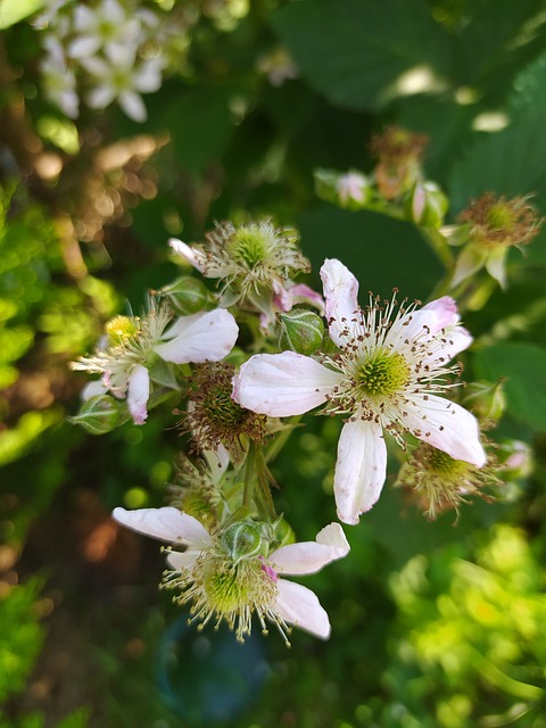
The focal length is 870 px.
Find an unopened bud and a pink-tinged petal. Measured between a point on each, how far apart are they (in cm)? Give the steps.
Unopened bud: at (344, 188), depth ≈ 13.1 cm
Pink-tinged petal: at (283, 383), depth ≈ 9.9 cm
Offset across the image ≈ 3.0 cm
Depth offset = 13.1 - 9.9 = 3.2 cm
Total distance = sqrt(offset across the image^2 + depth offset^2) = sqrt(3.0^2 + 3.2^2) = 4.4 cm
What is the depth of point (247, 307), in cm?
11.2
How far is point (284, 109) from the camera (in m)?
0.189
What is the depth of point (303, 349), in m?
0.102
